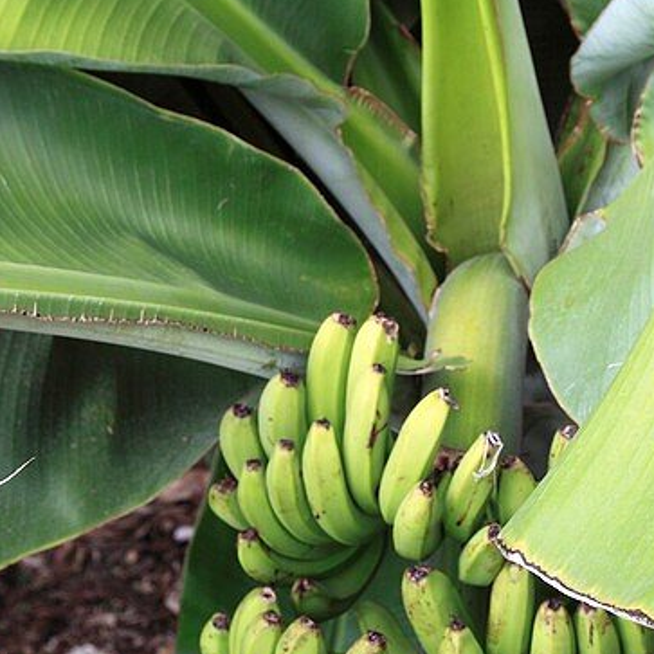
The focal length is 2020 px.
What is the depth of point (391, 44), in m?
1.917
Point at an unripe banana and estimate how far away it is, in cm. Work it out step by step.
Location: (366, 435)
Opposite edges: (355, 345), (363, 512)
Apparent size = √((363 - 355)² + (512 - 345)²) = 167 px
Physical size ≈ 11.9 cm
Depth = focal length · physical size / apparent size = 2020 · 11.9 / 167 = 143.9 cm
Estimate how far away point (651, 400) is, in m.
1.233
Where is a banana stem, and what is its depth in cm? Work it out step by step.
Location: (481, 346)
Opposite edges: (476, 258), (508, 453)
Apparent size = √((508 - 476)² + (453 - 258)²) = 198 px
Physical size ≈ 15.5 cm
Depth = focal length · physical size / apparent size = 2020 · 15.5 / 198 = 158.1 cm
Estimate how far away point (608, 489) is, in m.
1.214
